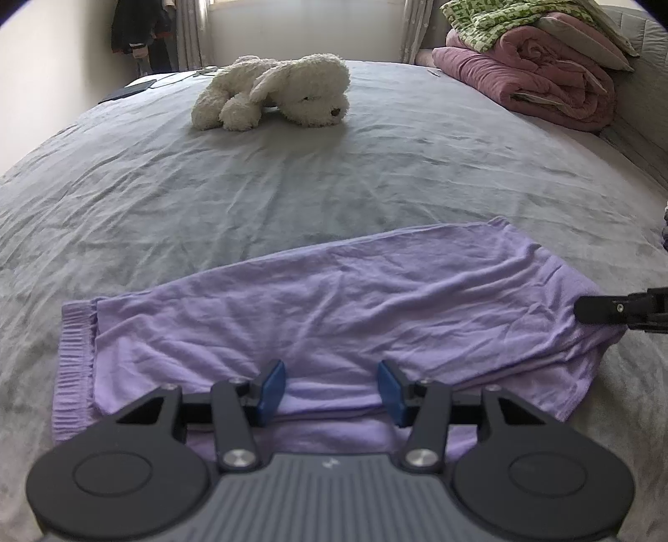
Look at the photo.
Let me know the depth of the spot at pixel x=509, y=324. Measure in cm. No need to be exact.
18 cm.

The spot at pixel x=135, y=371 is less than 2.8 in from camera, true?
Nope.

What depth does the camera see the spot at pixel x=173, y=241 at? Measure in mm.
240 mm.

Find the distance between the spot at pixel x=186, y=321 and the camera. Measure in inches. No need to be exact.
7 in.

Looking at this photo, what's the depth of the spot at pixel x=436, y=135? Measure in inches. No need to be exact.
17 in.

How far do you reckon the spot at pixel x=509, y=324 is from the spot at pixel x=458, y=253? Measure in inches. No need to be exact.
3 in.

